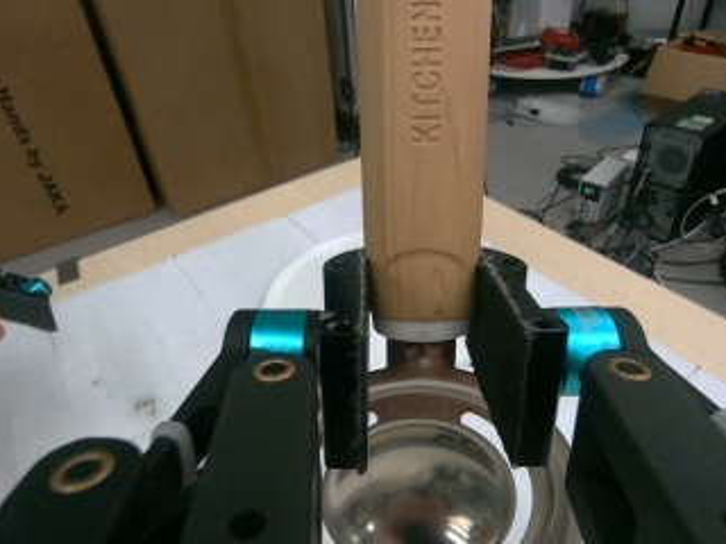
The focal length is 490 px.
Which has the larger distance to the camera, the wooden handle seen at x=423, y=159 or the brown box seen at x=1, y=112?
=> It's the brown box.
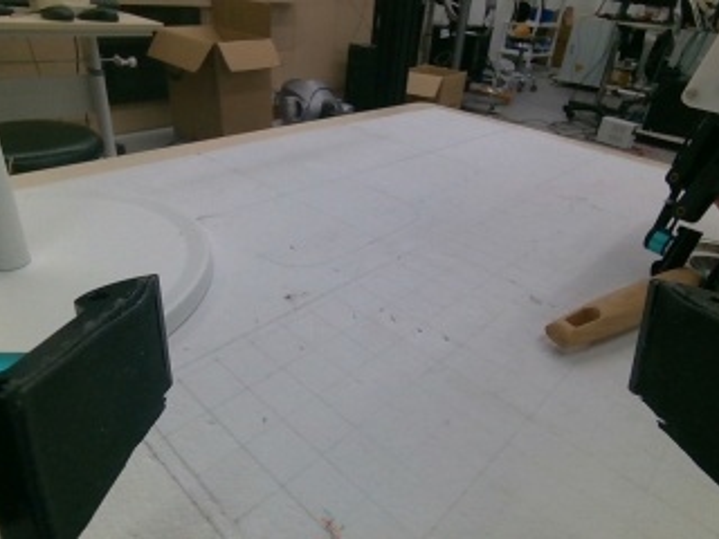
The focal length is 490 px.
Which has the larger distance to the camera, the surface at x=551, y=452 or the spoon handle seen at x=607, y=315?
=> It's the spoon handle seen at x=607, y=315.
